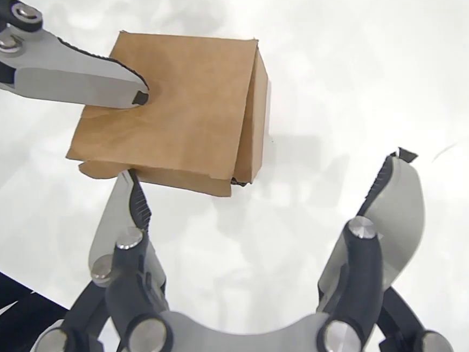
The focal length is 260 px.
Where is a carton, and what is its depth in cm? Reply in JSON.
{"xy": [179, 116], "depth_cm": 12.3}
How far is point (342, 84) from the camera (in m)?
0.21
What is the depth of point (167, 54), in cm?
13.5
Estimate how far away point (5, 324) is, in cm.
59.9
